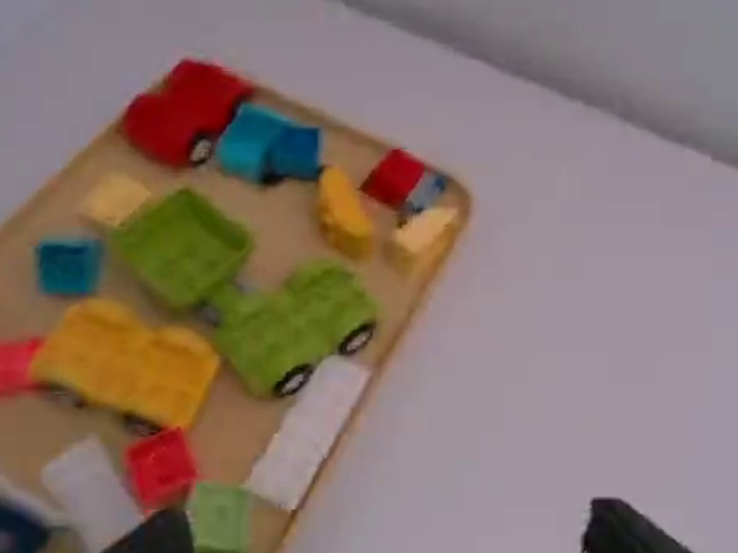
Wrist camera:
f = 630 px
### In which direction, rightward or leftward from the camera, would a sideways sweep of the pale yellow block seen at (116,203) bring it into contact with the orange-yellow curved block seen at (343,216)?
Rightward

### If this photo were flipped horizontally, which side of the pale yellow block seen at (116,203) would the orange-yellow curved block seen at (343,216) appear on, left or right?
Left

